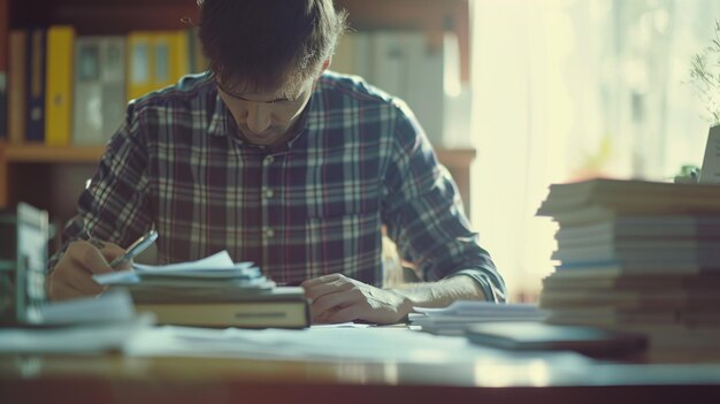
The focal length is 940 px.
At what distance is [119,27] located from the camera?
2.61 metres

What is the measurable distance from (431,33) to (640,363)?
1802 millimetres

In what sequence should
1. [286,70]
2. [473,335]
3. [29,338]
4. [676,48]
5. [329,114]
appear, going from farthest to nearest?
1. [676,48]
2. [329,114]
3. [286,70]
4. [473,335]
5. [29,338]

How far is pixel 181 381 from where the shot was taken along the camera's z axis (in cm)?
62

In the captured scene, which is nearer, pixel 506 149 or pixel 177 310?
pixel 177 310

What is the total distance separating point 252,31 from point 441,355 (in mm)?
852

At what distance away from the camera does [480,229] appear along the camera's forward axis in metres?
2.97

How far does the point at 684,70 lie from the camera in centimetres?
295

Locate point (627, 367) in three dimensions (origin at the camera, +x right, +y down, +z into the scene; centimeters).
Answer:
(21, 13, 73)

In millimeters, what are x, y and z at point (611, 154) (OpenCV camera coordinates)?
(801, -150, 3012)

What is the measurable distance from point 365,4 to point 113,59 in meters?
0.68

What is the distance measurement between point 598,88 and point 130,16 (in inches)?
57.3

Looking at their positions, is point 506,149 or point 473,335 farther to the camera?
point 506,149

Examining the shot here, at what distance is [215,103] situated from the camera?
74.6 inches

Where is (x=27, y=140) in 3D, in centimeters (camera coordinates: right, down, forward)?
(-86, -16, 243)

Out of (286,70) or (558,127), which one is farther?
(558,127)

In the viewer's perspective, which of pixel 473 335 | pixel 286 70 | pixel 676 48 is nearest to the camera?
pixel 473 335

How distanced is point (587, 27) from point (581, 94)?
0.22 m

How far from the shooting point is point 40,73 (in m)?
2.44

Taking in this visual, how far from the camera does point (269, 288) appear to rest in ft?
3.47

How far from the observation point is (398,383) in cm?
64

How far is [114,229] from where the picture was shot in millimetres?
1838

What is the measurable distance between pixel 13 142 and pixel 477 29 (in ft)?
4.71
